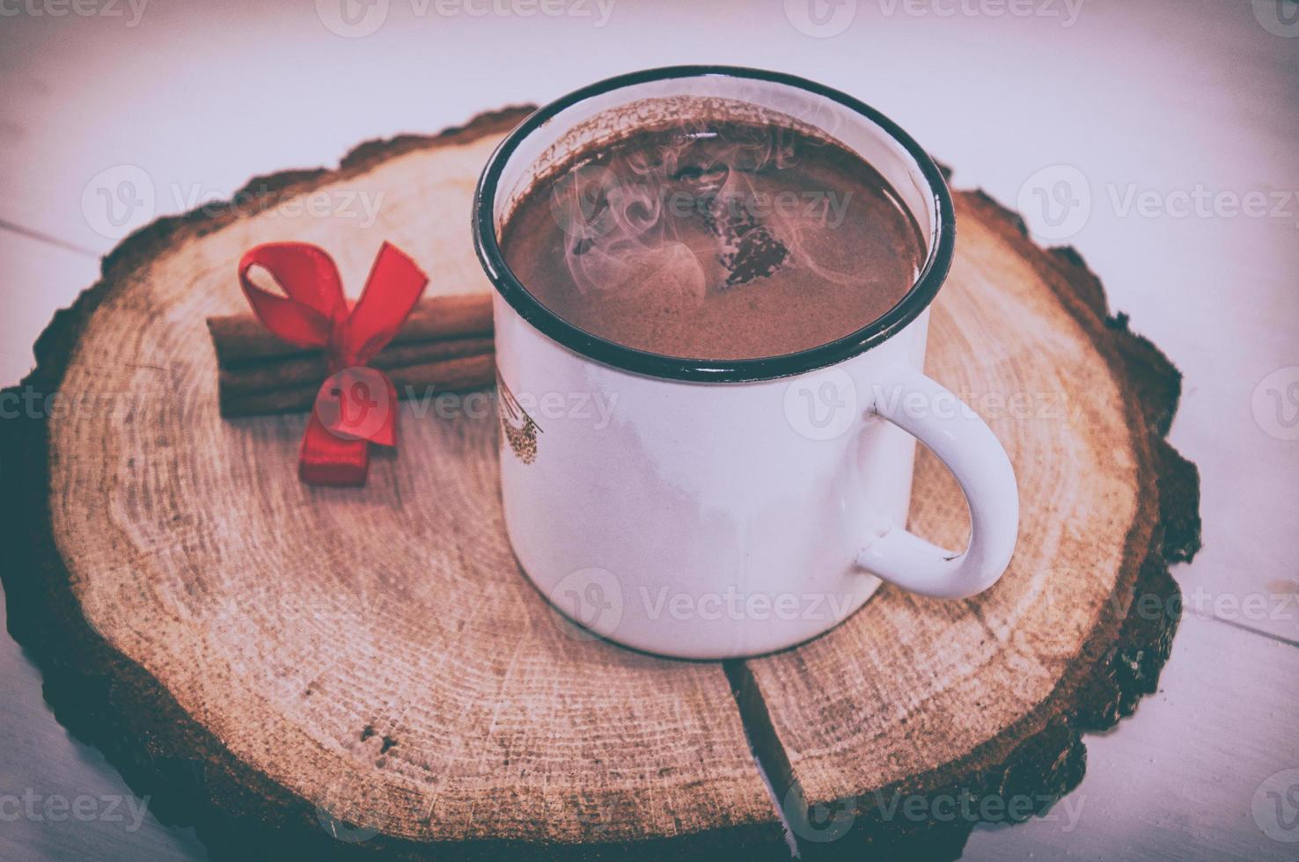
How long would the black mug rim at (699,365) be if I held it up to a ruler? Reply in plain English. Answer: Lengthwise, the black mug rim at (699,365) comes in at around 7.9 cm.
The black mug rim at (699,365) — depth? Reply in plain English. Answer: The black mug rim at (699,365) is at a depth of 28.3 cm.
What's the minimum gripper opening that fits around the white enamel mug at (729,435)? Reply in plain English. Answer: To fit around the white enamel mug at (729,435), the fingers should spread 7.9 cm.
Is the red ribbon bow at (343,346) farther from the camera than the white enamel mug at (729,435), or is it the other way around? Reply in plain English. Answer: Checking the red ribbon bow at (343,346) against the white enamel mug at (729,435), the farther from the camera turns out to be the red ribbon bow.
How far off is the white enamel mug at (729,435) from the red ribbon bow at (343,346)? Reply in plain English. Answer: The distance separating the red ribbon bow at (343,346) and the white enamel mug at (729,435) is roughly 10.6 cm.
